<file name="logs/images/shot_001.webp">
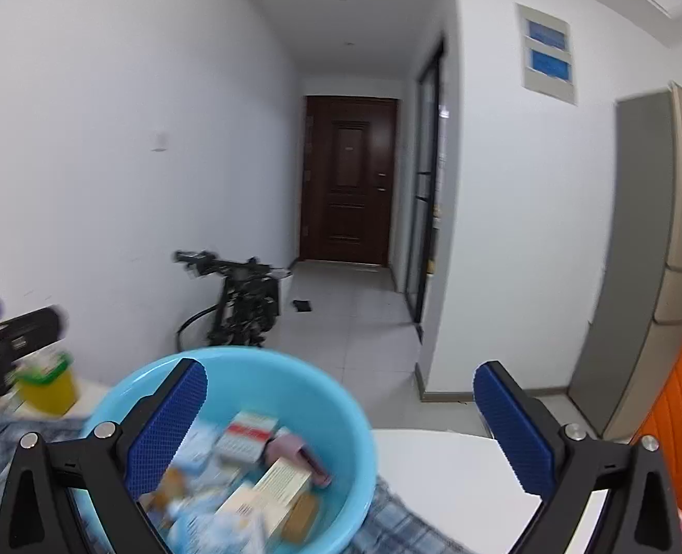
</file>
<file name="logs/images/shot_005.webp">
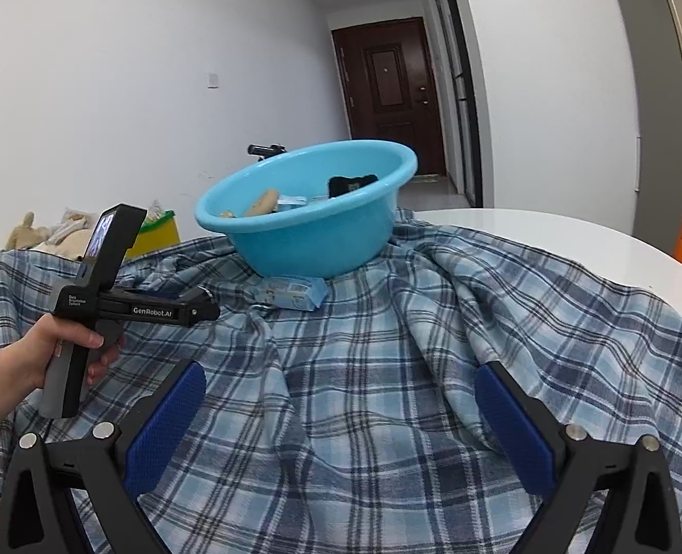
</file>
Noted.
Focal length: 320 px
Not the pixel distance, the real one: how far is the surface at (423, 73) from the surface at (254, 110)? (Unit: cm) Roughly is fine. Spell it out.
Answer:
Two hundred eighty-two centimetres
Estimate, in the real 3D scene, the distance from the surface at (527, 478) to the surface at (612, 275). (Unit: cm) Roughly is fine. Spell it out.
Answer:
Thirty-seven centimetres
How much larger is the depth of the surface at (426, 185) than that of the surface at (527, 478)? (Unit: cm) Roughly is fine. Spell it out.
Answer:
Three hundred fifty-seven centimetres
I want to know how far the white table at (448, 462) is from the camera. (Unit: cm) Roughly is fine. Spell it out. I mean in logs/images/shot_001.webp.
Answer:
Thirty-nine centimetres
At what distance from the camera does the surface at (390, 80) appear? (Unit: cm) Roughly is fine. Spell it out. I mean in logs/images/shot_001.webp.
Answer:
Three hundred forty-four centimetres
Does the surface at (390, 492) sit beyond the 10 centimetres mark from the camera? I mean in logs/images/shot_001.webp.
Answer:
Yes
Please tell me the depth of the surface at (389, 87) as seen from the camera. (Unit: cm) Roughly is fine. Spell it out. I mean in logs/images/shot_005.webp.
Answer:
Three hundred fifty-four centimetres
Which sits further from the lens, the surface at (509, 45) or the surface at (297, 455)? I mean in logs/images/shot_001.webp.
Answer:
The surface at (509, 45)
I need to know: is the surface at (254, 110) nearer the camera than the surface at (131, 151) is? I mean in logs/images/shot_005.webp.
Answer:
No
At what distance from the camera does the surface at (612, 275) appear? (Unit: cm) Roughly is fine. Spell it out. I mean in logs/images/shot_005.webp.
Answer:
Twenty-nine centimetres
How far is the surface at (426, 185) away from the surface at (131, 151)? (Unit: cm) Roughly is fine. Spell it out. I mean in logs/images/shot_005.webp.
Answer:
Three hundred thirty-six centimetres
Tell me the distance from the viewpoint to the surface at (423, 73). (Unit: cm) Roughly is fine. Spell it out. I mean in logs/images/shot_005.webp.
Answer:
Three hundred thirty-four centimetres
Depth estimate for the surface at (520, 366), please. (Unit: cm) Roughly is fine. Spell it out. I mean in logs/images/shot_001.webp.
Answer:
One hundred fifty-two centimetres
